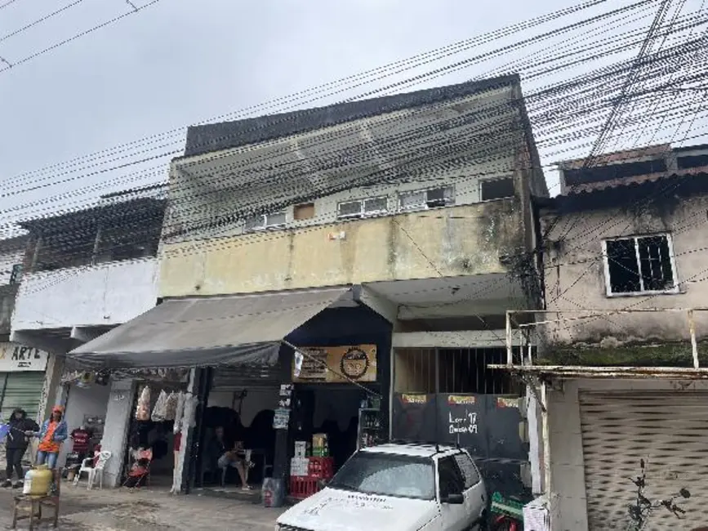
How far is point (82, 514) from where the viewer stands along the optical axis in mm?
9961

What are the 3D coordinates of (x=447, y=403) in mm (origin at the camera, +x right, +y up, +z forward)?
(1929, -2826, 11102)

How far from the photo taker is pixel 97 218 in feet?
53.2

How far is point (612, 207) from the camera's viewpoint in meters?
10.1

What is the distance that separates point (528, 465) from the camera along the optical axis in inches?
385

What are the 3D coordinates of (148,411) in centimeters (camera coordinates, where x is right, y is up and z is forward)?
(-521, -369, 1368)

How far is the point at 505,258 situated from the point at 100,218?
39.7 feet

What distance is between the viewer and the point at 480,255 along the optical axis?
10.4 m

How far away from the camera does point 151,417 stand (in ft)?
45.0

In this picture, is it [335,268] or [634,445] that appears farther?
[335,268]

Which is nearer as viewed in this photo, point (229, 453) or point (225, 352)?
point (225, 352)

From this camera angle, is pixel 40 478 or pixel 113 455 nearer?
pixel 40 478

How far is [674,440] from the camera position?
903cm

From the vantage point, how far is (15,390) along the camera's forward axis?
17.4 meters

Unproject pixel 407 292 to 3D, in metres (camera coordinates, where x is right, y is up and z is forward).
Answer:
(1.17, -0.60, 11.76)

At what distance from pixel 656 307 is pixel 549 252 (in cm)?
203

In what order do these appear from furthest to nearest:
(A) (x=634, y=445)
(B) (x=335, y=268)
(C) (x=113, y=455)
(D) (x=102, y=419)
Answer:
1. (D) (x=102, y=419)
2. (C) (x=113, y=455)
3. (B) (x=335, y=268)
4. (A) (x=634, y=445)

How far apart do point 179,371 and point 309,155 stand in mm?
6487

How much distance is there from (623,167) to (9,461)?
56.2 ft

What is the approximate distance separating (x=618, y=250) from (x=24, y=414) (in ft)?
48.4

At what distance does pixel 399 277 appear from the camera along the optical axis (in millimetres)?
10922

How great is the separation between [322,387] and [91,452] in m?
7.60

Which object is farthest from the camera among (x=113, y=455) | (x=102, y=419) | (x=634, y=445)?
(x=102, y=419)
